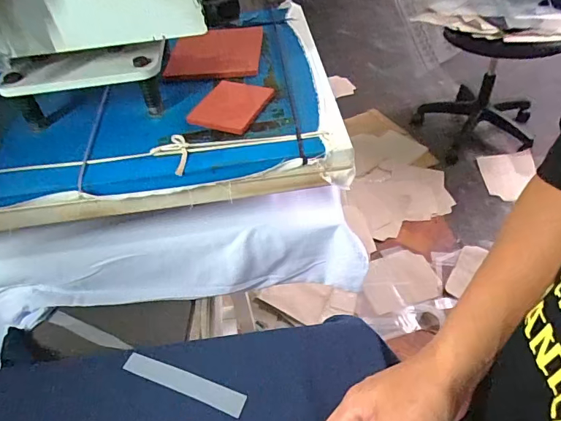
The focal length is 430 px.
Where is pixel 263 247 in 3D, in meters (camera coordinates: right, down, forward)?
(-0.023, 0.050, 0.583)

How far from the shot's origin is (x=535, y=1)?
1.67 m

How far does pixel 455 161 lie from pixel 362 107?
64.3cm

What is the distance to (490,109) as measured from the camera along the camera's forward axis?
196.5 centimetres

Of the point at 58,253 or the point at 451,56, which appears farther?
the point at 451,56

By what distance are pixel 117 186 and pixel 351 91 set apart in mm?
1992

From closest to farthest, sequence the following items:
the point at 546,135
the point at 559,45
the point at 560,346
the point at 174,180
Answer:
the point at 560,346
the point at 174,180
the point at 559,45
the point at 546,135

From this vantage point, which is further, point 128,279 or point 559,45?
point 559,45

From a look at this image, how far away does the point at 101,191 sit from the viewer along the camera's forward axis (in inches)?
18.54

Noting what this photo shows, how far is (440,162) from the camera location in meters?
1.88

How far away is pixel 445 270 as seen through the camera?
151.3 cm

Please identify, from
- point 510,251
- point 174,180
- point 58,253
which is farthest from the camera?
point 58,253

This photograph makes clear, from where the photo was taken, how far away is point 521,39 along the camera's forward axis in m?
1.58

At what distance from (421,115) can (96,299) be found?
1.76 m

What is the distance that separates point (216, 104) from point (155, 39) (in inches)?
4.01

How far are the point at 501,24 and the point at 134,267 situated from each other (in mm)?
1641

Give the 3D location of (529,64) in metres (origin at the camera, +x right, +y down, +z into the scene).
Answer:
(1.139, -0.665, 1.956)

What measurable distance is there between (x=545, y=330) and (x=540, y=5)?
186.4cm

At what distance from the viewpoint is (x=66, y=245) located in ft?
1.85

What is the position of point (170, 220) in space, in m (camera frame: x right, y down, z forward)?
(-0.144, 0.013, 0.562)

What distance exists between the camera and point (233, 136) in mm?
502

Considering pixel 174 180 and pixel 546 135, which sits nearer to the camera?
pixel 174 180

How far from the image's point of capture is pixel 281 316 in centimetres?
138.7
